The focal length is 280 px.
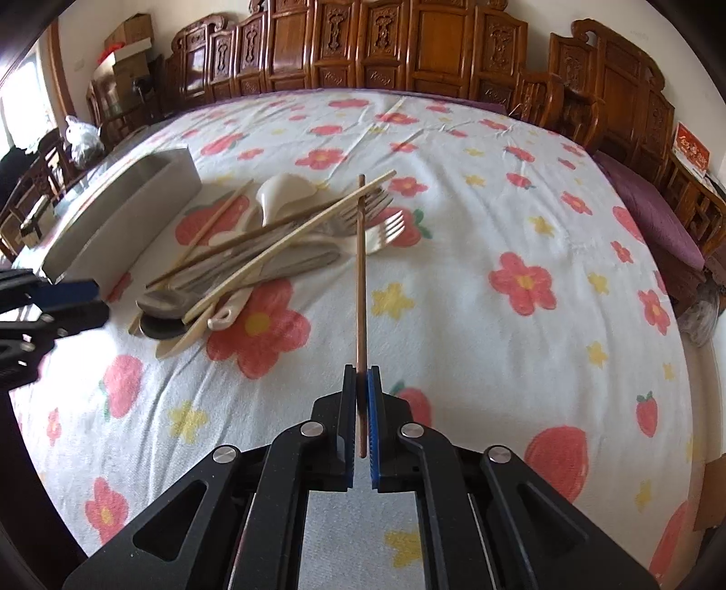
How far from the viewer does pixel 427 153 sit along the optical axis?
0.29 m

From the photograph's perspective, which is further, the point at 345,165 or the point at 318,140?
the point at 318,140

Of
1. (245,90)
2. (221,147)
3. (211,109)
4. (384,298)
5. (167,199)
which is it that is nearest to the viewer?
(384,298)

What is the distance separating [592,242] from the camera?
0.669ft

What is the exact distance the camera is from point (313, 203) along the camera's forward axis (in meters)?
0.23

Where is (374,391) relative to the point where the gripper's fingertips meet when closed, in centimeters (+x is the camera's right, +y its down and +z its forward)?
(0.4, -0.6, -3.3)

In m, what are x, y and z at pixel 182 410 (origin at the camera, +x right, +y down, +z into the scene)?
(-0.104, 0.061, 0.130)

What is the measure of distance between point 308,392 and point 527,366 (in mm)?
124

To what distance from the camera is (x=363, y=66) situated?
2.860 ft

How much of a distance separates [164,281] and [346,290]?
0.13 metres

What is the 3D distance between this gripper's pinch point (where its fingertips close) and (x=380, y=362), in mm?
21

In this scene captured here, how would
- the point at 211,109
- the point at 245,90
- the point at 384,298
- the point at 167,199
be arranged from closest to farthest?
the point at 384,298 < the point at 167,199 < the point at 211,109 < the point at 245,90

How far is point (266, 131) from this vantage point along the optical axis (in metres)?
0.36

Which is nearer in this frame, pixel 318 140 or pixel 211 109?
pixel 318 140

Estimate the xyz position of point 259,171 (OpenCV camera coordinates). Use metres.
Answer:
(-0.115, -0.152, 0.275)

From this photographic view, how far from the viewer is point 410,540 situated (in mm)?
94

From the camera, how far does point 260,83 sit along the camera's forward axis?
1.03 m

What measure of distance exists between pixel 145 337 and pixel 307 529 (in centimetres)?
16.5

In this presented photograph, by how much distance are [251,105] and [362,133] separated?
391 mm

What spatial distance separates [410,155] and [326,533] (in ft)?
1.11

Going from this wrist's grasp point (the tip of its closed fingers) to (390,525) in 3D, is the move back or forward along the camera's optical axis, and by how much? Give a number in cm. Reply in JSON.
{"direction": "back", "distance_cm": 3.0}

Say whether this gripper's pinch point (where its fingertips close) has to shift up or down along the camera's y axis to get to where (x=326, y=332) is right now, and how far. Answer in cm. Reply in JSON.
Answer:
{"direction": "up", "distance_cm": 2.2}

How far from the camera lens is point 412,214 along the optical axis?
8.54 inches

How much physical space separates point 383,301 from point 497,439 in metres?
0.10

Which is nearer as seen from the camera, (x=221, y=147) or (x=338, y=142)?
(x=338, y=142)

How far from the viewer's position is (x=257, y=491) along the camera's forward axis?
49mm

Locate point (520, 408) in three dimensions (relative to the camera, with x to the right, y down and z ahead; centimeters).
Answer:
(8.6, 5.6, 12.7)
